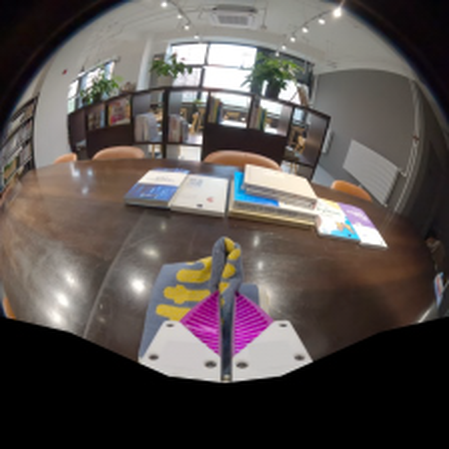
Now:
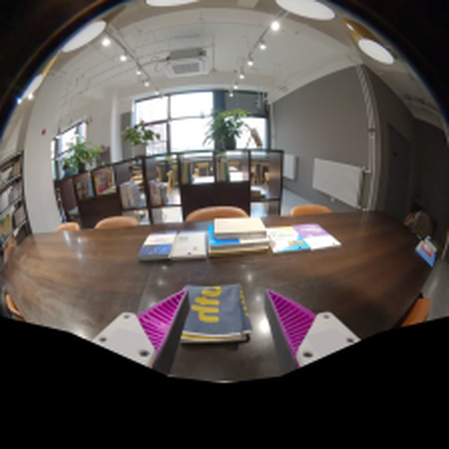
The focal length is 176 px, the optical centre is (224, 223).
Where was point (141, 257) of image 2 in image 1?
[129, 200]
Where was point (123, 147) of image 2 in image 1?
[150, 85]
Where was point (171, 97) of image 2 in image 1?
[211, 45]
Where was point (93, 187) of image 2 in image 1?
[105, 117]
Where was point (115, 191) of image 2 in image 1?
[129, 122]
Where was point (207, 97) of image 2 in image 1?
[250, 52]
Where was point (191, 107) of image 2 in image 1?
[231, 57]
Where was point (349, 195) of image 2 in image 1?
[379, 189]
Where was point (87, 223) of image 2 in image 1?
[93, 155]
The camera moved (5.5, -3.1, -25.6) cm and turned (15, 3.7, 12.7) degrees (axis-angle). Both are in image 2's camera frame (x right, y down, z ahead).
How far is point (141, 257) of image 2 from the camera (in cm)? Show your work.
Same point in image 1: (129, 200)
Lens distortion: too large to triangulate
Depth ≈ 68.9 cm
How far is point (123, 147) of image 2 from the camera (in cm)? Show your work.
Same point in image 1: (150, 85)
Lens distortion: too large to triangulate
Depth ≈ 513.7 cm
